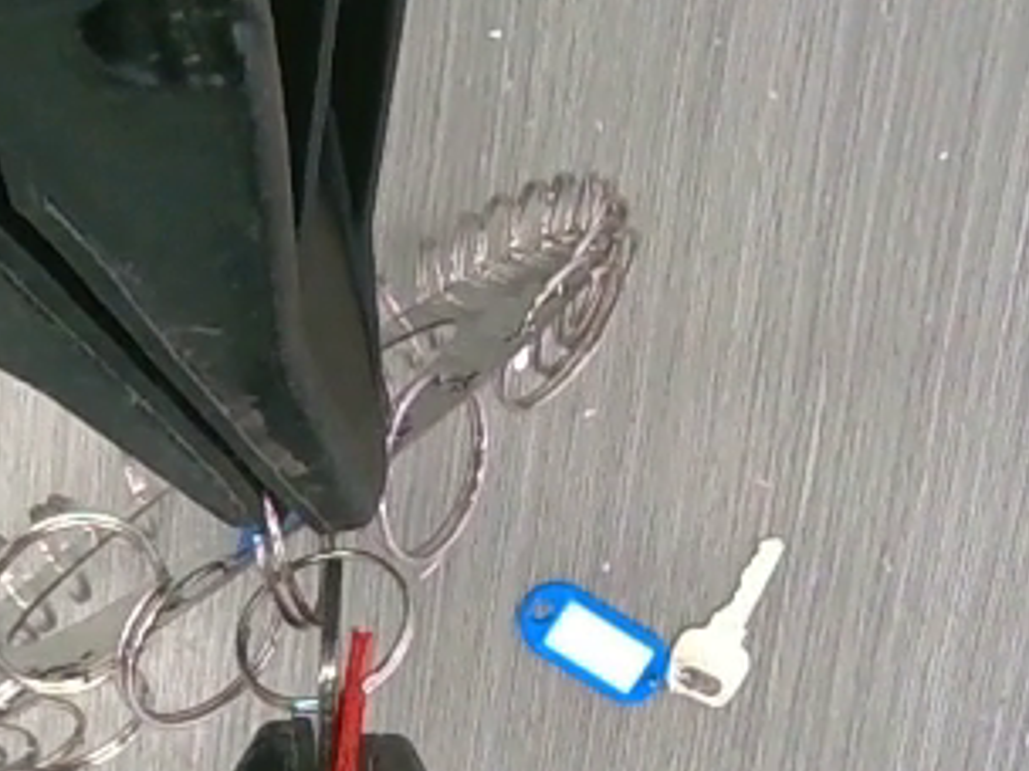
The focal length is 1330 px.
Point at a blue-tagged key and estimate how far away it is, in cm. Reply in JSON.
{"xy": [617, 657], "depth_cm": 38.8}
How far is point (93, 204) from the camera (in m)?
0.07
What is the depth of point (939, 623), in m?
0.40
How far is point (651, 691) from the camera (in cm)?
39.1
